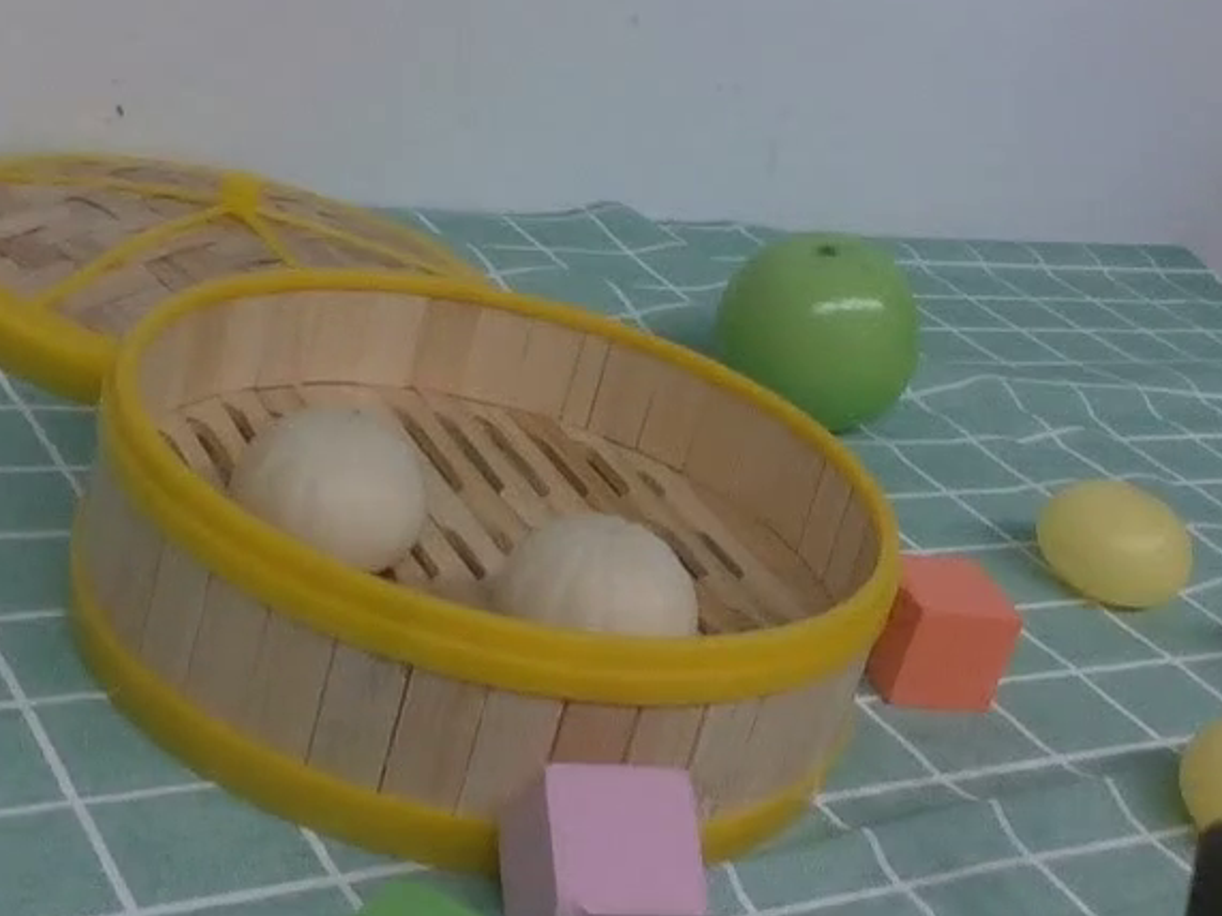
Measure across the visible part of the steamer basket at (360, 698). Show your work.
Physical size ~ 19.2 cm
Edge pixels: (93, 478), (857, 679)
Apparent size = sqrt((857 - 93)**2 + (679 - 478)**2) = 790 px
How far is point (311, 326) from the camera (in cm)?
58.5
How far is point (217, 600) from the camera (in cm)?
43.3
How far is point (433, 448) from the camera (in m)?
0.583
